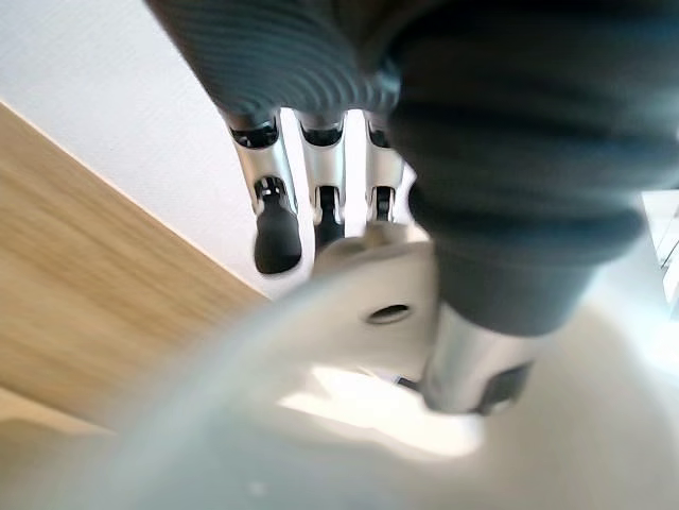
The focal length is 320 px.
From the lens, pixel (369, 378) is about 15 cm away.
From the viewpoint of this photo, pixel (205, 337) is 13 cm away.
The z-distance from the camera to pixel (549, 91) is 4 cm.
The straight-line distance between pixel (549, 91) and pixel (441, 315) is 4 cm.
